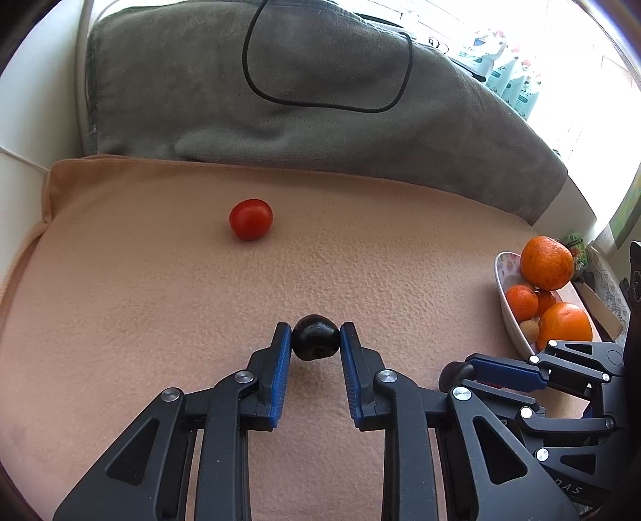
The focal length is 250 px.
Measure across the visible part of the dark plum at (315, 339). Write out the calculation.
Real size ≈ 2.4 cm
Edges: (310, 314), (319, 359)
Size in pixels = √((319 − 310)² + (359 − 314)²) = 46 px
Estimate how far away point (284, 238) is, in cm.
19.2
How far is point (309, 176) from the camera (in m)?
0.260
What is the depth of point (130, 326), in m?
0.113
